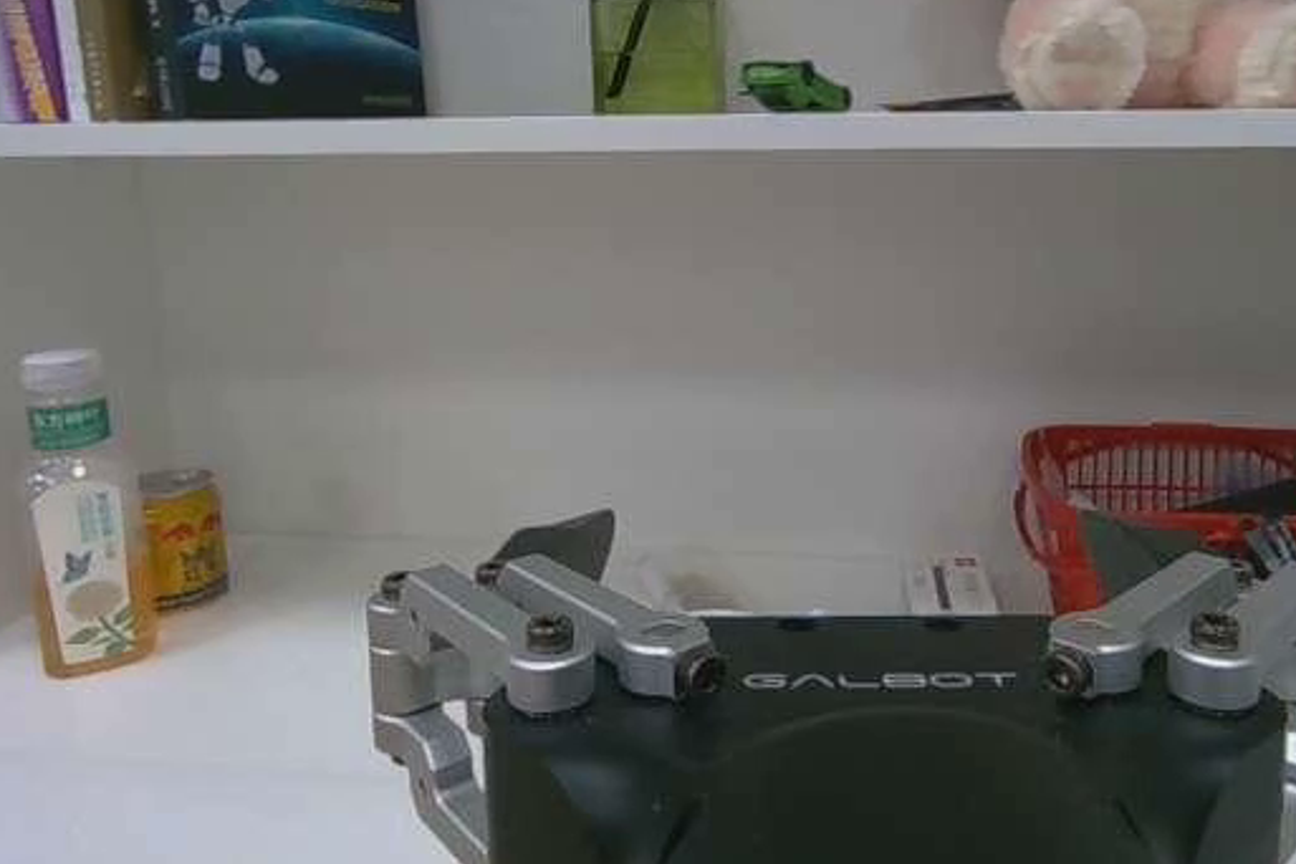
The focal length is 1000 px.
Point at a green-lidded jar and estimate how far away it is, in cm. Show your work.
Pixel: (658, 51)
Endpoints: (592, 31), (721, 31)
Apparent span = 721 - 592 = 129 px
Actual span: about 9.3 cm
Depth = focal length * actual span / apparent span = 1000 * 9.3 / 129 = 72.1 cm
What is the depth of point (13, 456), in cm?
68.3
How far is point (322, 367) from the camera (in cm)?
81.6
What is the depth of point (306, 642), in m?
0.663
